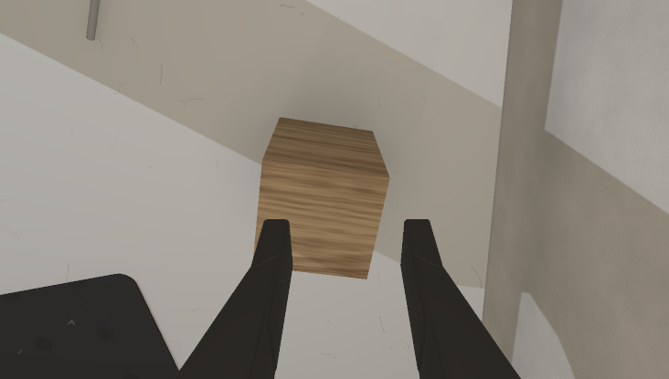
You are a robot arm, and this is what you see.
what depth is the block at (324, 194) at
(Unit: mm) 151
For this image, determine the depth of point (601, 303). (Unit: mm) 186
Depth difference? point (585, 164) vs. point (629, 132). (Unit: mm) 30
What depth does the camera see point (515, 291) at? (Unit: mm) 282
